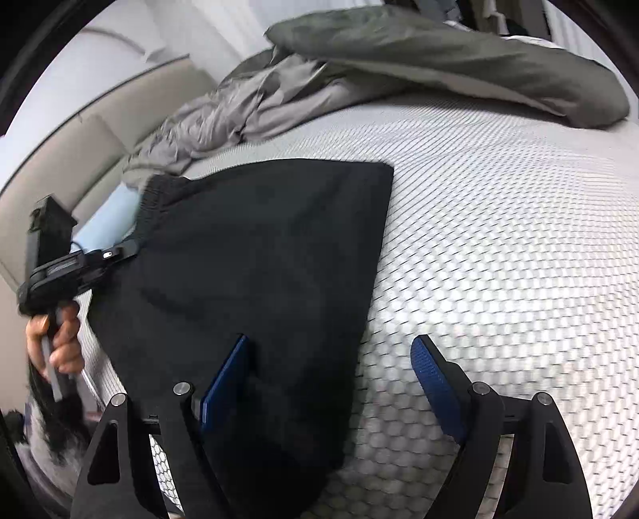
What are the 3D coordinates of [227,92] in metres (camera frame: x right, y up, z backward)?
(-0.330, 0.597, -0.601)

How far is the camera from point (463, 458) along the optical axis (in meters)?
0.041

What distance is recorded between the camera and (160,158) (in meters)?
0.740

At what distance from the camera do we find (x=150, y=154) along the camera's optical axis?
0.709m

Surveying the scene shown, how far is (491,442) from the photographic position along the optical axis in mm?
43

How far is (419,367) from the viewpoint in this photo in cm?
10.0

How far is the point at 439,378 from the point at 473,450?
0.124 feet

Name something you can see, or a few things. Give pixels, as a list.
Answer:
- white quilted mattress [499,248]

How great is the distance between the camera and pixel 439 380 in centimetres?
8.0

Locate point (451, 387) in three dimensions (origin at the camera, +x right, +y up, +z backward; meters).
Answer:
(0.044, -0.040, -0.071)

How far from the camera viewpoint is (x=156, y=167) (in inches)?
29.23

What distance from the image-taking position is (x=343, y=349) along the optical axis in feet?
0.448

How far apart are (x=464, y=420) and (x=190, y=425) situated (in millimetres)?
86

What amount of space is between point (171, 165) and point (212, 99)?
0.321 metres
